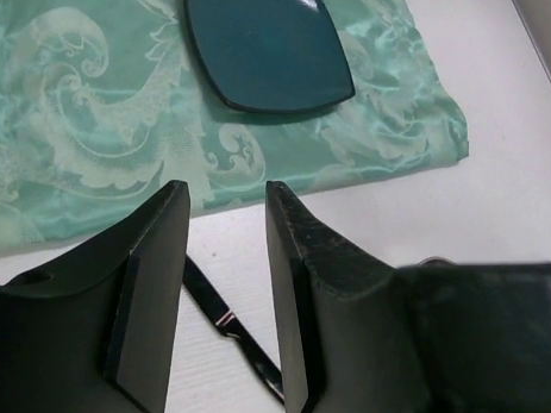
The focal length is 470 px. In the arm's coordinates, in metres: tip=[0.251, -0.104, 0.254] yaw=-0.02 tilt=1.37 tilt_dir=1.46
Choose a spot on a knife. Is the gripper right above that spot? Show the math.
Knife: at (198, 286)
Going straight down, the gripper lands at: (105, 292)
Offset right in the picture ≈ 0.075 m
Offset up in the picture ≈ 0.008 m
Picture right, in the arm's axes = (cos(yaw), sin(yaw)) = (cos(-0.02), sin(-0.02)) = (1.000, -0.020)
Picture up, in the arm's axes = (-sin(yaw), cos(yaw)) = (0.020, 1.000)
Move = offset right × picture right + offset up × picture up = 0.075 × (1.000, -0.020) + 0.008 × (0.020, 1.000) = (0.075, 0.007) m
Goal = tip + move = (0.251, -0.104) + (0.075, 0.007) = (0.326, -0.097) m
Distance to move = √(0.075² + 0.007²) = 0.075 m
Lined up (within 0.02 m)? 0.075 ≥ 0.02, so no
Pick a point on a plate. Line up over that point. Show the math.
Plate: at (261, 27)
Going straight down, the gripper lands at: (105, 292)
Offset right in the picture ≈ 0.128 m
Offset up in the picture ≈ 0.277 m
Picture right, in the arm's axes = (cos(yaw), sin(yaw)) = (cos(-0.02), sin(-0.02)) = (1.000, -0.020)
Picture up, in the arm's axes = (-sin(yaw), cos(yaw)) = (0.020, 1.000)
Move = offset right × picture right + offset up × picture up = 0.128 × (1.000, -0.020) + 0.277 × (0.020, 1.000) = (0.134, 0.274) m
Goal = tip + move = (0.251, -0.104) + (0.134, 0.274) = (0.385, 0.170) m
Distance to move = √(0.134² + 0.274²) = 0.305 m
Lined up before moving (within 0.02 m)? 0.305 ≥ 0.02, so no
